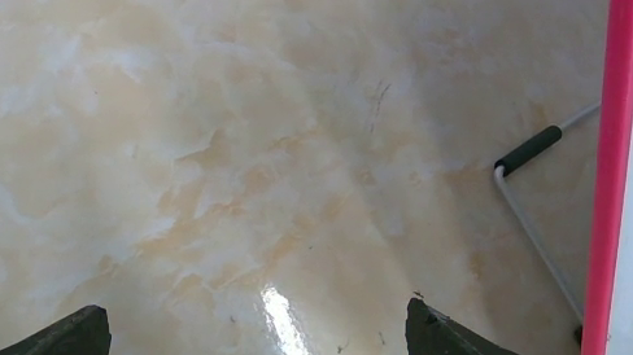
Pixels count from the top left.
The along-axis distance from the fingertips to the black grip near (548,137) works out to 16.0 centimeters.
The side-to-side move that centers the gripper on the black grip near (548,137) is 17.1 centimeters to the right.
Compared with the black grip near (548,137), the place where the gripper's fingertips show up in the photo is lower.
